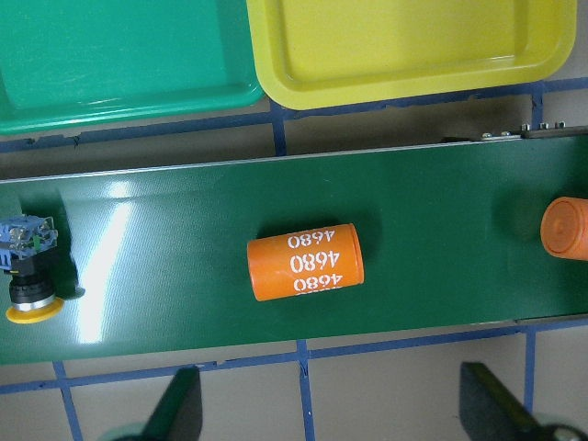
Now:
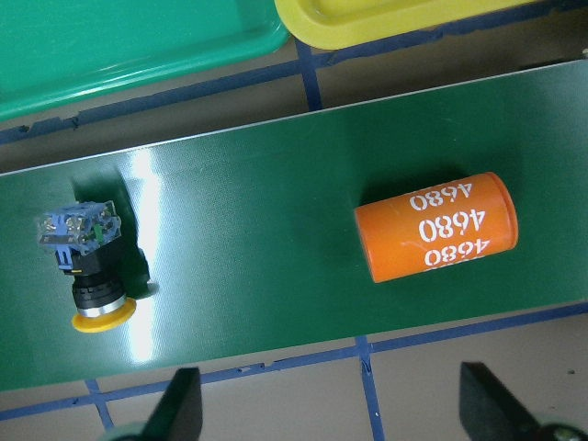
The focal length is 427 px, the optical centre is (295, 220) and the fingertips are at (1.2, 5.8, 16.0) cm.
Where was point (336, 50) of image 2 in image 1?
[299, 110]
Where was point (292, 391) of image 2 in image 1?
[239, 388]
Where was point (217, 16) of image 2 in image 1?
[207, 70]
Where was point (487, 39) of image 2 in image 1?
[419, 113]
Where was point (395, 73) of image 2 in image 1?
[345, 131]
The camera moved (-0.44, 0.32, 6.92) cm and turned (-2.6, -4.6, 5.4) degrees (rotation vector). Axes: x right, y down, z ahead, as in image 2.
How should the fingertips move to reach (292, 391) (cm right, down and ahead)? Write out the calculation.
Same point in image 1: (239, 388)
Lens distortion: small
Corrected for the turn = (239, 388) rotated by (2.6, 4.6, -5.4) degrees = (289, 368)
Parallax in y = 368 - 391 = -23 px
Pixels from centre = 368 - 220 = 148 px
Depth = (focal length × move down - pixels from centre × move ahead) / parallax = (427 × 0.32 - 148 × 6.92) / (-23) = (136.64 - 1024.16) / (-23) = -887.52 / (-23) = 38.6 cm
Right of the camera = (x - centre x) × depth / focal length = (292 - 295) × 38.6 / 427 = -0.3 cm
Down from the camera = (y - centre y) × depth / focal length = (391 - 220) × 38.6 / 427 = 15.5 cm
From the fingertips = (right, down, depth) - fingertips = (-0.3, 15.5, 38.6) - (1.2, 5.8, 16.0) = (-1.5, 9.7, 22.6) cm
Between the fingers? no
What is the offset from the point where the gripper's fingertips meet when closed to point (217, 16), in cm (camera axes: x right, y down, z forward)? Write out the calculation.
Same point in image 1: (207, 70)
Lens distortion: small
Corrected for the turn = (207, 70) rotated by (2.6, 4.6, -5.4) degrees = (226, 58)
Parallax in y = 58 - 16 = 42 px
Pixels from centre = 58 - 220 = -162 px
Depth = (focal length × move down - pixels from centre × move ahead) / parallax = (427 × 0.32 - (-162) × 6.92) / 42 = (136.64 - (-1121.04)) / 42 = 1257.68 / 42 = 29.9 cm
Right of the camera = (x - centre x) × depth / focal length = (217 - 295) × 29.9 / 427 = -5.5 cm
Down from the camera = (y - centre y) × depth / focal length = (16 - 220) × 29.9 / 427 = -14.3 cm
From the fingertips = (right, down, depth) - fingertips = (-5.5, -14.3, 29.9) - (1.2, 5.8, 16.0) = (-6.7, -20.1, 13.9) cm
Between the fingers? no
